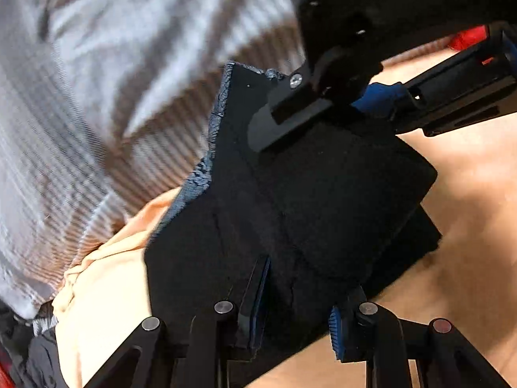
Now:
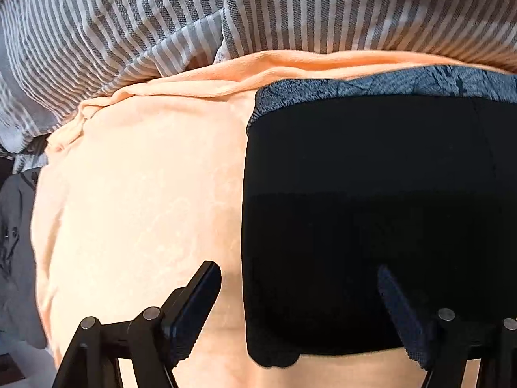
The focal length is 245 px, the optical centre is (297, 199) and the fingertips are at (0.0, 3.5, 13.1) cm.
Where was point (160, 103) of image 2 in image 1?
[110, 260]
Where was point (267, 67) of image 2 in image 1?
[157, 212]
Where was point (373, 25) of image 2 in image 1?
[195, 147]
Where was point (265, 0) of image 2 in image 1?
[129, 170]
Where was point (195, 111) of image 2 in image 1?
[131, 259]
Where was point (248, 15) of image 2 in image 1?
[125, 187]
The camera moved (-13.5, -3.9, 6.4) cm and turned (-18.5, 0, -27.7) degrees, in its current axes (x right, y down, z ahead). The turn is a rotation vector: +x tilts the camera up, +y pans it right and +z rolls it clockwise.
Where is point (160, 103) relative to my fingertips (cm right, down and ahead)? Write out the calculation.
Match in image 1: (110, 260)
Lens distortion: too large to triangulate
Estimated depth ≈ 23.0 cm
Right of the camera ≈ -15.6 cm
Down from the camera ≈ -10.9 cm
From the fingertips = (right, down, depth) − fingertips = (-15.6, -10.9, 23.0) − (0.0, 3.5, 13.1) = (-15.6, -14.4, 9.9) cm
Would the fingertips close on that exact spot? no
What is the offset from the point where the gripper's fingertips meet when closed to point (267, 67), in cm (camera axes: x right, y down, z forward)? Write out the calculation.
Match in image 1: (157, 212)
Lens distortion: too large to triangulate
Estimated depth ≈ 22.6 cm
Right of the camera ≈ -3.2 cm
Down from the camera ≈ -13.7 cm
From the fingertips = (right, down, depth) − fingertips = (-3.2, -13.7, 22.6) − (0.0, 3.5, 13.1) = (-3.2, -17.2, 9.5) cm
Would the fingertips close on that exact spot? no
